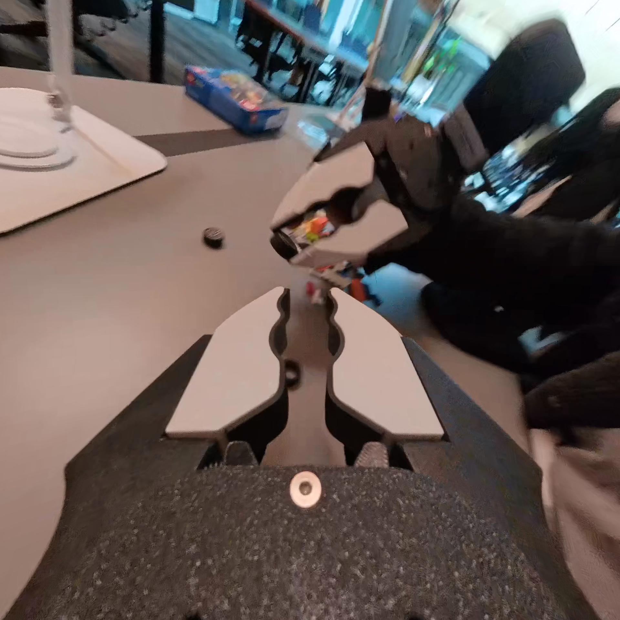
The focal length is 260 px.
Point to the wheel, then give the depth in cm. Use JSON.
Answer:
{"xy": [283, 244], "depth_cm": 17.8}

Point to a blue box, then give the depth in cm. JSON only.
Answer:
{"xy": [234, 97], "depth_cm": 46.9}

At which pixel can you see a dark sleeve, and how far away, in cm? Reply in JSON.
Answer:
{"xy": [503, 268], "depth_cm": 32.2}

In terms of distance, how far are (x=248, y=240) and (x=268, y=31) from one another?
3433mm

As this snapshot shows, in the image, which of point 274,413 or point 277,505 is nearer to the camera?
point 277,505

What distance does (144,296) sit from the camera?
0.668ft

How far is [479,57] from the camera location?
4.543 m

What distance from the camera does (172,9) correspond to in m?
4.087

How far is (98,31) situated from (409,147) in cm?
377.8

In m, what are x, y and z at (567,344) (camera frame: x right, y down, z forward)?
(0.329, 0.044, 0.333)

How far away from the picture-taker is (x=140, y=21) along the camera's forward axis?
309.9 centimetres

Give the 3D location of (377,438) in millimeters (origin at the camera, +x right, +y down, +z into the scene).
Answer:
(17, 31, 64)

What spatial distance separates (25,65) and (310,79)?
302.9 centimetres

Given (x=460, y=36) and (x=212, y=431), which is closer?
(x=212, y=431)

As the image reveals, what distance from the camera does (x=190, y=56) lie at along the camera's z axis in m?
3.092

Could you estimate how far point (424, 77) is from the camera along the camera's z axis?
483.4 centimetres

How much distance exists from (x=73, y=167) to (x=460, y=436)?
0.364 metres

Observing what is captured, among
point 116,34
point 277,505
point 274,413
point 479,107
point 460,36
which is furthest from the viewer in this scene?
point 460,36

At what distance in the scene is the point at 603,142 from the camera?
68.2 centimetres

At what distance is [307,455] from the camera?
18.3cm
